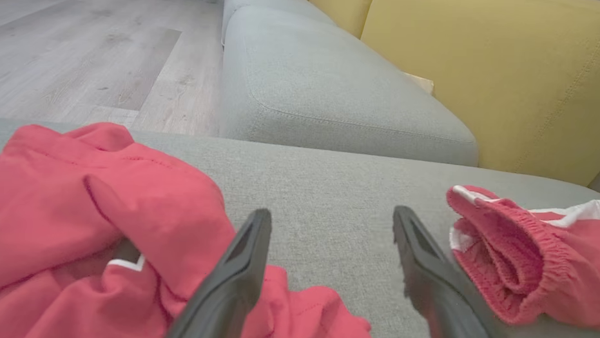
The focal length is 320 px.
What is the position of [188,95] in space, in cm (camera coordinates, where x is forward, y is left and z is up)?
(133.4, 44.6, 29.3)

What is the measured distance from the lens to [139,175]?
0.576ft

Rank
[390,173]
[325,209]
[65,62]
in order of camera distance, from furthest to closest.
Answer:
[65,62]
[390,173]
[325,209]

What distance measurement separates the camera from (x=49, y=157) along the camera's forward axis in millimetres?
199

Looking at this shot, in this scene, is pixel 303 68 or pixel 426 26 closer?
pixel 303 68

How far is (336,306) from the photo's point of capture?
0.564 feet

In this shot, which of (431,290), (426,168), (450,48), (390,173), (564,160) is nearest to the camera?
(431,290)

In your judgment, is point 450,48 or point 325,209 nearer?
point 325,209

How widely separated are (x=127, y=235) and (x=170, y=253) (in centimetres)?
1.9

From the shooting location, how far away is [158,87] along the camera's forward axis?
132.8 centimetres

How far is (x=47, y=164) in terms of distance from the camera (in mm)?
195

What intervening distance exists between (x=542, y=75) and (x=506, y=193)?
0.405 m

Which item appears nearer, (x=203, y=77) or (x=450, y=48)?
(x=450, y=48)

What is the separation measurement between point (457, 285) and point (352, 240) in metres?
0.179

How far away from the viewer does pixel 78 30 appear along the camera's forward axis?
1691 millimetres

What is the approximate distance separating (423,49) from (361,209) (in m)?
0.945

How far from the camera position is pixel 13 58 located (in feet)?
4.165

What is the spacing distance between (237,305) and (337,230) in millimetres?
185

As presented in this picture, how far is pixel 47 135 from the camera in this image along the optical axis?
0.206 metres

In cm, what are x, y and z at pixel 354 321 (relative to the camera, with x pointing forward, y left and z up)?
(16.5, -2.9, -8.3)

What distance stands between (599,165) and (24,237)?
101.5 cm

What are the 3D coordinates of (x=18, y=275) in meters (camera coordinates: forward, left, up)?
(0.119, 0.104, -0.039)

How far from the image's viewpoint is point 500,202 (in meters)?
0.219
